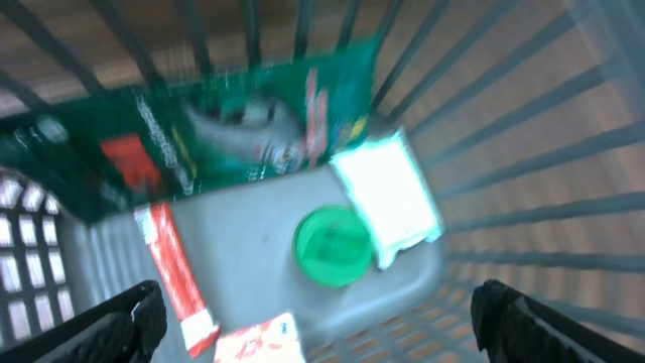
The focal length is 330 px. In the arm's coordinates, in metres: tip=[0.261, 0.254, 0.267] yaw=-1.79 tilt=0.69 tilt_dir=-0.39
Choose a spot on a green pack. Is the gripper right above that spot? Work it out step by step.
Green pack: pixel (128, 147)
Where the gripper would land: (288, 267)
Error right in the picture: about -0.133 m
Error up in the picture: about 0.093 m
Picture right, in the arm's axes = (cos(yaw), sin(yaw)) = (cos(-1.79), sin(-1.79)) = (-0.217, -0.976)
Picture up, in the arm's axes = (-sin(yaw), cos(yaw)) = (0.976, -0.217)
Move = error right * picture right + error up * picture up = -0.133 * (-0.217, -0.976) + 0.093 * (0.976, -0.217) = (0.120, 0.110) m
Goal = tip + move = (0.261, 0.254) + (0.120, 0.110) = (0.381, 0.364) m
Length of the move = sqrt(0.120^2 + 0.110^2) = 0.163 m
Lined up (within 0.02 m)? 0.163 >= 0.02, so no
